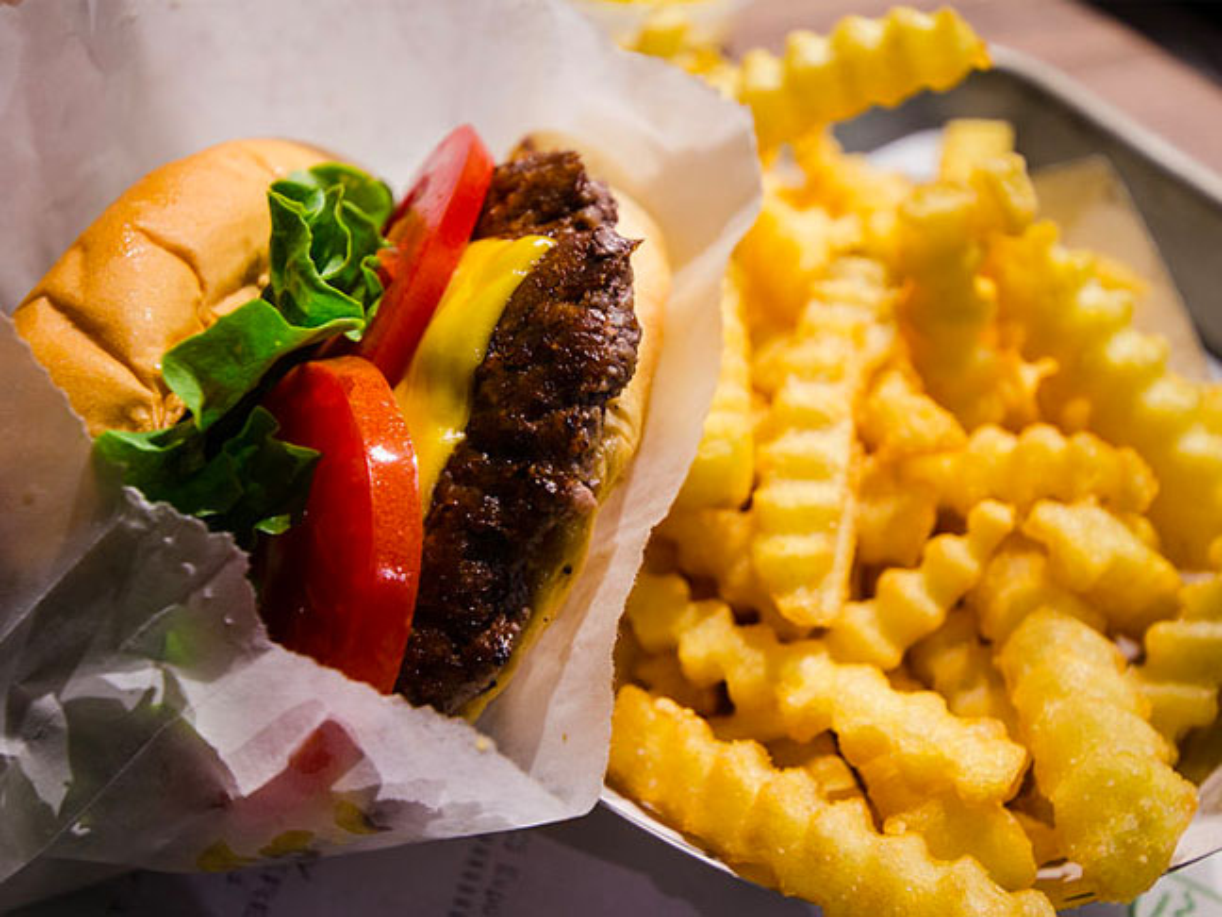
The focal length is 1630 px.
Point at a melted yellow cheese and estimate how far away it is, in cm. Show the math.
Position in the image: (461, 348)
Opposite edges: (421, 504), (504, 240)
Size in pixels = √((504 - 421)² + (504 - 240)²) = 277 px
True size ≈ 4.5 cm
Distance = focal length · true size / size in pixels = 1630 · 4.5 / 277 = 26.5 cm
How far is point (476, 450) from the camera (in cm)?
26.1
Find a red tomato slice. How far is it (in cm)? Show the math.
Position in the image: (346, 523)
Opposite edges: (342, 357), (353, 678)
Size in pixels = √((353 - 342)² + (678 - 357)²) = 321 px
True size ≈ 5.0 cm
Distance = focal length · true size / size in pixels = 1630 · 5.0 / 321 = 25.4 cm
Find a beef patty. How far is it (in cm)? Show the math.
Position in the image: (523, 431)
Opposite edges: (451, 710), (579, 159)
Size in pixels = √((579 - 451)² + (710 - 159)²) = 566 px
True size ≈ 9.0 cm
Distance = focal length · true size / size in pixels = 1630 · 9.0 / 566 = 25.9 cm
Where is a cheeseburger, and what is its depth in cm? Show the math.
Position in the image: (372, 387)
Opposite edges: (61, 257), (610, 489)
Size in pixels = √((610 - 61)² + (489 - 257)²) = 596 px
True size ≈ 9.7 cm
Distance = focal length · true size / size in pixels = 1630 · 9.7 / 596 = 26.5 cm
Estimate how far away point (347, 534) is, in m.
0.251
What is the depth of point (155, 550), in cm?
23.4
